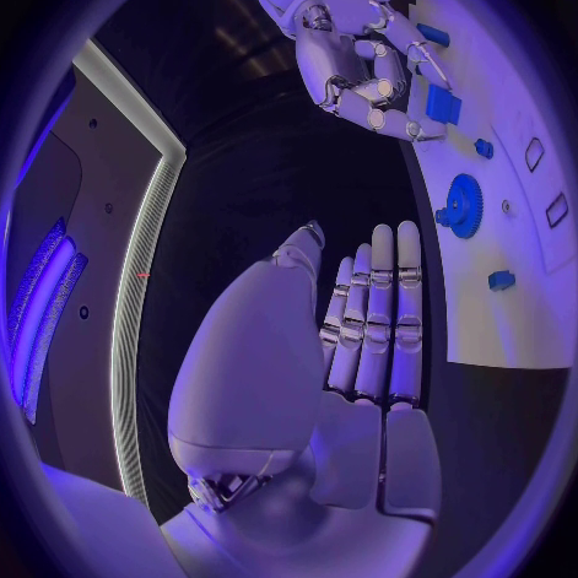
The point at [367, 201] is how far from the camera? In inches, please.
Around 24.6 inches.
Tell me the distance between the point at [171, 161] and the point at [196, 236]. In inches, please.
Around 39.4 inches.
Work out whether the point at [168, 204] or the point at [217, 225] is the more distant one.
The point at [168, 204].
Depth of the point at [171, 161] minus depth of the point at [333, 246]? In inches, please.
Around 23.7 inches.
Of the point at [172, 152] and the point at [196, 236], which has the smaller depth?
The point at [196, 236].
how far away is the point at [168, 204] from the point at [217, 225]
In inches, please.
Around 33.1 inches.
Length of the straight line joining the point at [367, 201] and the point at [333, 246]? In inches, please.
Around 8.8 inches.
